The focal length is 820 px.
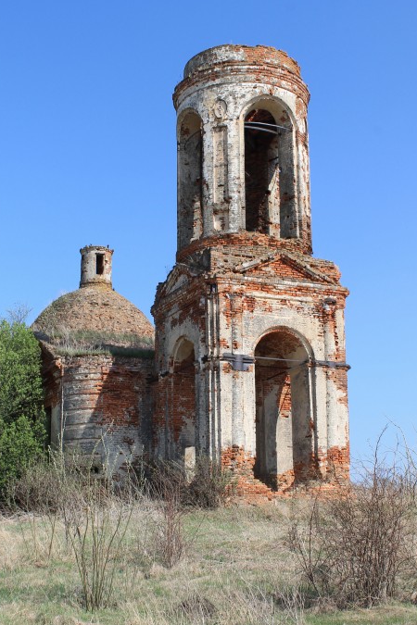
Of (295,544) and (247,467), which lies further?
(247,467)

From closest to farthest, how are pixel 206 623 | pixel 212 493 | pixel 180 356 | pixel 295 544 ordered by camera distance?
pixel 206 623 < pixel 295 544 < pixel 212 493 < pixel 180 356

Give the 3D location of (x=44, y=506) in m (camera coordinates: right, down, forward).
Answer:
(-2.26, 2.66, 11.24)

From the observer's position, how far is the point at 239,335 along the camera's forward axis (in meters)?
16.3

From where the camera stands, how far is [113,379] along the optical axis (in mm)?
19349

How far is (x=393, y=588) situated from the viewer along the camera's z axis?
759 cm

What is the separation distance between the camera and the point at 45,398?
20.6 meters

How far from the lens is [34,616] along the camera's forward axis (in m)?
7.42

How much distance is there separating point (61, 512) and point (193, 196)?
11448 mm

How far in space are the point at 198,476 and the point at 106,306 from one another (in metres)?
10.00

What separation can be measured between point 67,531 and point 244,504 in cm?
685

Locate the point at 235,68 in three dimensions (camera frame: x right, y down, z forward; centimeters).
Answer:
(63, -560, 1875)

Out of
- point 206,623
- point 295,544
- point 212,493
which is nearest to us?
point 206,623

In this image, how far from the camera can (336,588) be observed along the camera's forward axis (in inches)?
299

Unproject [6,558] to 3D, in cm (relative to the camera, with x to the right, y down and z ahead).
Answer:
(-251, 307, 1021)

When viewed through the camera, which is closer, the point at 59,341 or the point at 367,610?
the point at 367,610

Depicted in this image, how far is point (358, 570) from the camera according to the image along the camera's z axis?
755cm

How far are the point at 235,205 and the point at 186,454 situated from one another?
5548 mm

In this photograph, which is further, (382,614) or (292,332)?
(292,332)

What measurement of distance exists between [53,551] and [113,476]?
781 cm

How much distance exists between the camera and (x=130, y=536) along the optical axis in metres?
11.1

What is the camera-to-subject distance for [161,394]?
18780 millimetres

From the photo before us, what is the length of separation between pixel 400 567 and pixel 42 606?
3470mm
